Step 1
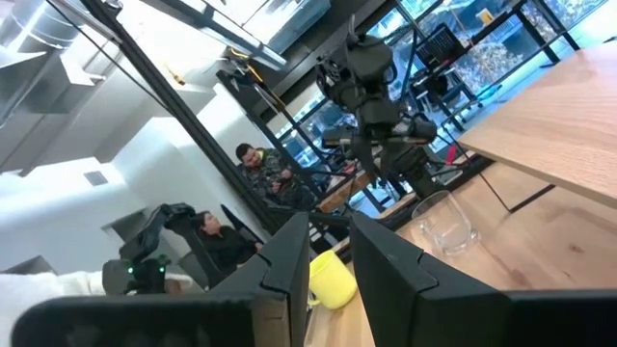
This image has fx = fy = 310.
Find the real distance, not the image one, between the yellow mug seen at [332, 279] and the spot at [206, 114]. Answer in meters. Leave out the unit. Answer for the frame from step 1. 3.79
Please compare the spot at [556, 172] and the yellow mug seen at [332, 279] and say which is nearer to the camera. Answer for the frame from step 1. spot at [556, 172]
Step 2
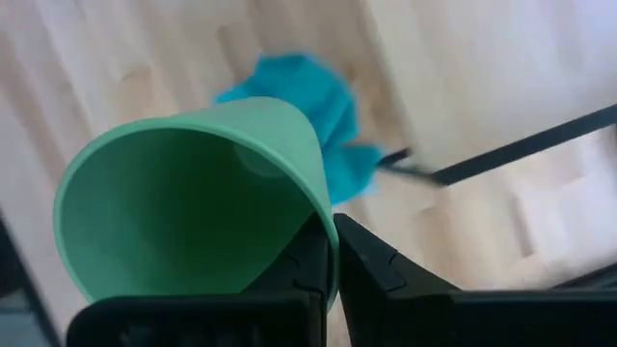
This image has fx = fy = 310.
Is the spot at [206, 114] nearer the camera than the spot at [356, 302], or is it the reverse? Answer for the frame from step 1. spot at [356, 302]
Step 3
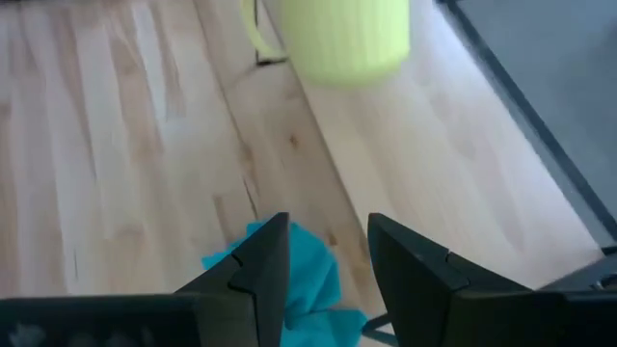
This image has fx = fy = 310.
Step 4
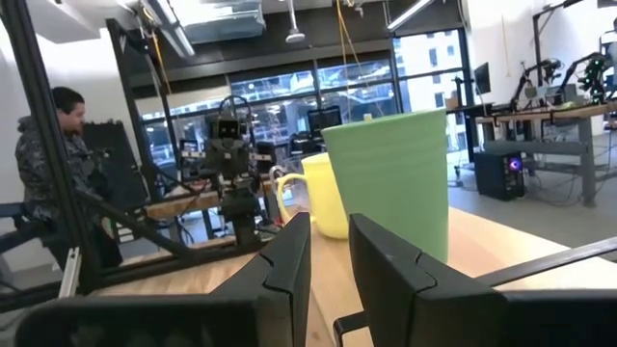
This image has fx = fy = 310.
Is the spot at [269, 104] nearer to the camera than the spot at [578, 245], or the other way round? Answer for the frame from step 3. spot at [578, 245]
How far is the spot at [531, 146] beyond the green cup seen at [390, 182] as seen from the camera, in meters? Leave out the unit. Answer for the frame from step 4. 2.98
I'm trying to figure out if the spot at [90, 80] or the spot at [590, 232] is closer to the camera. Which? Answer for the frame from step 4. spot at [590, 232]
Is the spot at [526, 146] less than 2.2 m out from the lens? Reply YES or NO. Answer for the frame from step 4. NO
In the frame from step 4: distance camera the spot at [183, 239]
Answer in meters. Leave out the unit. 1.72
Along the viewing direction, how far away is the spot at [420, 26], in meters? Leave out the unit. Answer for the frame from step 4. 4.56
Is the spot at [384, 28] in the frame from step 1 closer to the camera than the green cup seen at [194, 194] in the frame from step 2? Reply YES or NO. NO
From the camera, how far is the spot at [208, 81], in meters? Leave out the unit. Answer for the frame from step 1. 4.04
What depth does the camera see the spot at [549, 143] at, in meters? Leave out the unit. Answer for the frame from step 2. 0.20
